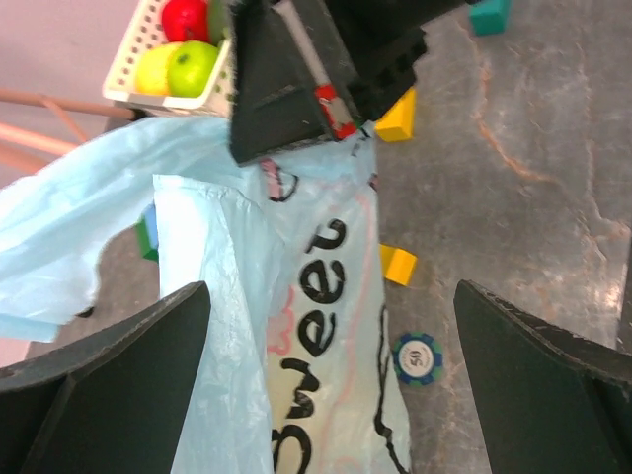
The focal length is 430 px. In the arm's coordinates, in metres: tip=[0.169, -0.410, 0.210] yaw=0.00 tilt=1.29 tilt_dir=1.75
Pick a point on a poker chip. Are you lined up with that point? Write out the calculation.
Poker chip: at (419, 357)
Spot straight below the gripper: (478, 345)
Gap right in the image ≈ -0.043 m
Gap up in the image ≈ -0.006 m
Image right, in the arm's axes = (cos(yaw), sin(yaw)) = (cos(0.00), sin(0.00)) = (1.000, 0.000)
Image up, in the arm's axes = (-sin(yaw), cos(yaw)) = (0.000, 1.000)
Move = gap right × image right + gap up × image up = -0.043 × (1.000, 0.000) + (-0.006) × (0.000, 1.000) = (-0.043, -0.006) m
Goal = tip + move = (0.169, -0.410) + (-0.043, -0.006) = (0.126, -0.416) m
Length of the move = √((-0.043)² + (-0.006)²) = 0.043 m
Lined up (within 0.02 m)? 0.043 ≥ 0.02, so no
